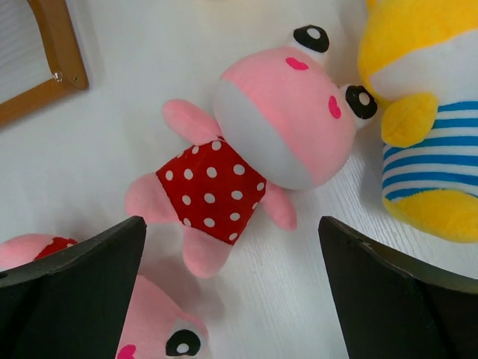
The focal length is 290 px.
Q1. If the image were rotated 90 degrees clockwise, would the yellow blue-striped toy at <419, 50> be below or above the gripped toy at <279, 132>?
A. above
B. below
A1. B

Q2. Turn the image a quarter turn counterclockwise. Which of the yellow blue-striped toy at <419, 50> or the gripped toy at <279, 132> would then be further right?
A. the gripped toy
B. the yellow blue-striped toy
A2. A

Q3. Sweeping your gaze from the left side of the picture, which of the gripped toy at <279, 132> or the yellow blue-striped toy at <419, 50> would you notice earlier?
A. the yellow blue-striped toy
B. the gripped toy
A3. B

Q4. Suppose a robot must pull the blue-striped shirt at <442, 162>, not push it, so it ends up further off-centre in the image. Which side of the blue-striped shirt at <442, 162> should the gripper hold, left or right?
A. left
B. right
A4. B

